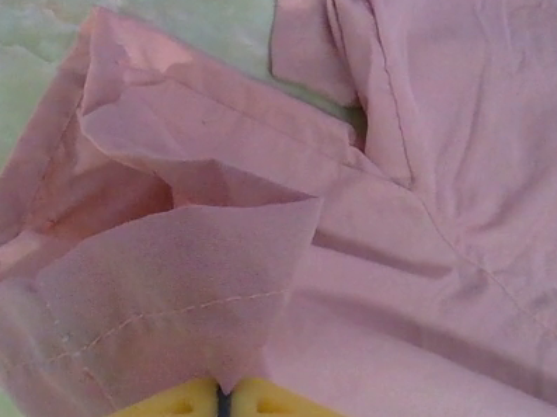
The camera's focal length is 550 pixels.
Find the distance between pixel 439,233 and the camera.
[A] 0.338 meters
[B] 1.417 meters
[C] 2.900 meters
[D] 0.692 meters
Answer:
[A]
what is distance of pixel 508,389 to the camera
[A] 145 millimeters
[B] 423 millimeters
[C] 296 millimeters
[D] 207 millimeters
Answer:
[C]
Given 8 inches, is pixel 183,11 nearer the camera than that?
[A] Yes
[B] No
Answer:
[B]
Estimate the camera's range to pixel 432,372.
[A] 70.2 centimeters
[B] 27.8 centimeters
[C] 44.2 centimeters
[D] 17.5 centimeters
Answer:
[B]
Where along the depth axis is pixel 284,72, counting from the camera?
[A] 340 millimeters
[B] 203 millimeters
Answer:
[A]
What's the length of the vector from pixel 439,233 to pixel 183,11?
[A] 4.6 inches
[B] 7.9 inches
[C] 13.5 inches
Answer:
[B]
